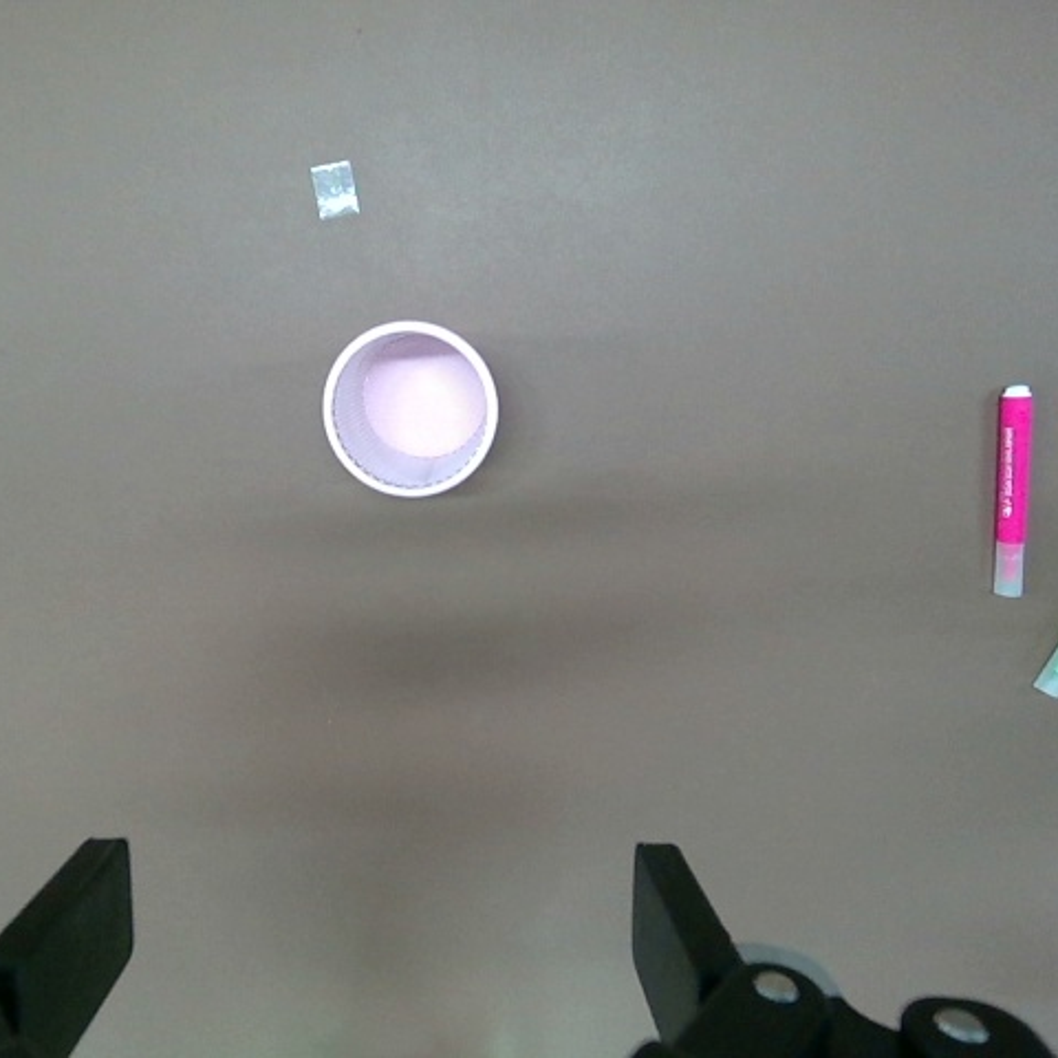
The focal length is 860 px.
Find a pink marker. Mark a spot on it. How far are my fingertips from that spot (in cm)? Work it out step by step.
Where the fingertips would meet: at (385, 861), depth ≈ 16.4 cm
Pink marker: at (1017, 402), depth ≈ 50.9 cm
Forward = object depth - fingertip depth = 50.9 - 16.4 = 34.5 cm
Right of the fingertips ≈ 35.8 cm
Down from the fingertips ≈ -14.4 cm
Distance = sqrt(forward^2 + right^2 + down^2) = sqrt(34.5^2 + 35.8^2 + (-14.4)^2) = 51.8 cm
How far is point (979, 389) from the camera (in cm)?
51.4
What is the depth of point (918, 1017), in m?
0.097
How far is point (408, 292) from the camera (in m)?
0.516
